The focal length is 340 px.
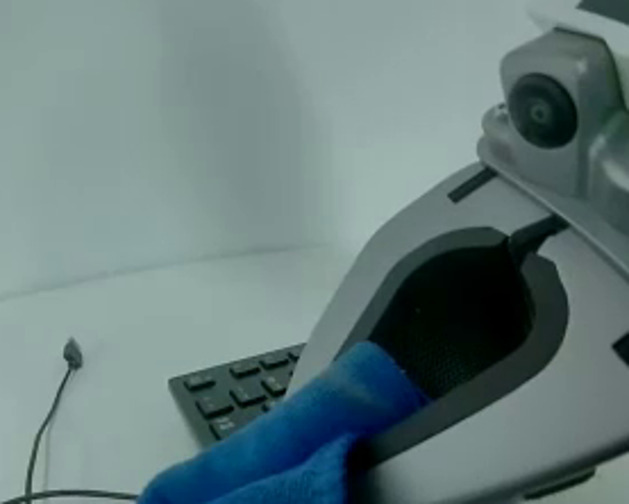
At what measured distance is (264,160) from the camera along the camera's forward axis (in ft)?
1.868

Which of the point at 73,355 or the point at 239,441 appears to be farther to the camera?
the point at 73,355

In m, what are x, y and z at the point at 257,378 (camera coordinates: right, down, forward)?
(-0.031, 0.069, 0.178)

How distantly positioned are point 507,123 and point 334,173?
0.560 meters

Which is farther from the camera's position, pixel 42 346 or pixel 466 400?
pixel 42 346

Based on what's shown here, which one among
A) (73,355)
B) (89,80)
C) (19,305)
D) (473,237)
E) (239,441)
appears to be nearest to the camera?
(239,441)

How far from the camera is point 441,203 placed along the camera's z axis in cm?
12.7

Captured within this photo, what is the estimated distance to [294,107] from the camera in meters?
0.582

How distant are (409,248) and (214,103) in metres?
0.473

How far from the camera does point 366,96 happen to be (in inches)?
26.23

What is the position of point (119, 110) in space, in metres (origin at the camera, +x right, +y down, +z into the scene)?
(-0.248, -0.203, 0.424)

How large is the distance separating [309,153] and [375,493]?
0.592m

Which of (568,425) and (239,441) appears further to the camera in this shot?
(239,441)

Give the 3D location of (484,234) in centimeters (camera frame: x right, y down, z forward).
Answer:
(5.5, -0.7, 11.2)

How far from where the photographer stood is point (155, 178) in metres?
0.470

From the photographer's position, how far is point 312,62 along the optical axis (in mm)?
584

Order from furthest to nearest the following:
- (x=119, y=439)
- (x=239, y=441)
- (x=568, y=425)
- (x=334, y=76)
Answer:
(x=334, y=76) → (x=119, y=439) → (x=239, y=441) → (x=568, y=425)

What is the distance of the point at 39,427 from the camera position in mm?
147

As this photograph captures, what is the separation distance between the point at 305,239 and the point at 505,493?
1.946 feet

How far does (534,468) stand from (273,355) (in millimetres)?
159

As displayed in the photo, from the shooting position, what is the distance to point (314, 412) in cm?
8.6

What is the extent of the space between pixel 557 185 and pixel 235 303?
1.011 ft

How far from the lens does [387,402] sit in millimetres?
89
